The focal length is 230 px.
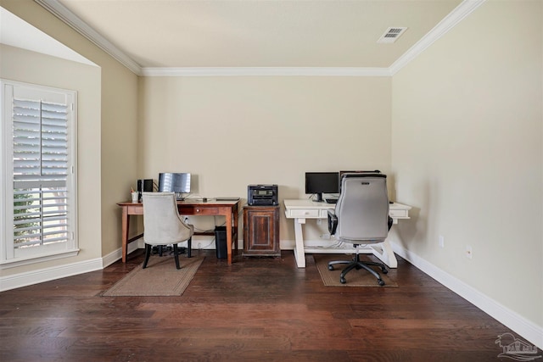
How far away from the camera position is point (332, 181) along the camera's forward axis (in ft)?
10.8

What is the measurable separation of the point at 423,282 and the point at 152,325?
2643 millimetres

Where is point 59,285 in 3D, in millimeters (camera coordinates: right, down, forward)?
(-2221, 1095, 2391)

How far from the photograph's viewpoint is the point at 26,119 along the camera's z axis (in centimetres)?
234

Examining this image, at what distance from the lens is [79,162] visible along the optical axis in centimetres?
265

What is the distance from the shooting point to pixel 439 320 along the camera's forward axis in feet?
5.96

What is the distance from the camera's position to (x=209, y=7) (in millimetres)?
2152

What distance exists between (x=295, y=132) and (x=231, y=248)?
1.94 m

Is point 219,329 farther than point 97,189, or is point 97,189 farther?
point 97,189

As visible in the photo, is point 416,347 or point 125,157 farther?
point 125,157

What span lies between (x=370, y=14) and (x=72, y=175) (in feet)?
11.9

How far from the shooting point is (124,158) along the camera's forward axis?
3.21 m

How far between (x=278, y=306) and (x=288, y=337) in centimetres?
39

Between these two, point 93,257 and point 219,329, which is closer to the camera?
point 219,329

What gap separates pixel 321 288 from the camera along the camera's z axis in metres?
2.33

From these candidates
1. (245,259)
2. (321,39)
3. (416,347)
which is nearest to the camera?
(416,347)

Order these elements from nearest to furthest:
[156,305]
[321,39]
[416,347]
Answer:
[416,347], [156,305], [321,39]

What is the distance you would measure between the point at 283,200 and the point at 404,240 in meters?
1.75

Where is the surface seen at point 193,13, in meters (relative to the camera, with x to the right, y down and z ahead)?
(-0.77, -1.65, 2.25)

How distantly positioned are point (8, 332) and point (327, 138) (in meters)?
3.79

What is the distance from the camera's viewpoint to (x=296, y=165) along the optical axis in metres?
3.51

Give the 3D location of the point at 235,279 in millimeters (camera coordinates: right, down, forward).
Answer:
(-403, 1100, 2547)

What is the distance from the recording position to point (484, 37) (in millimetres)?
1933
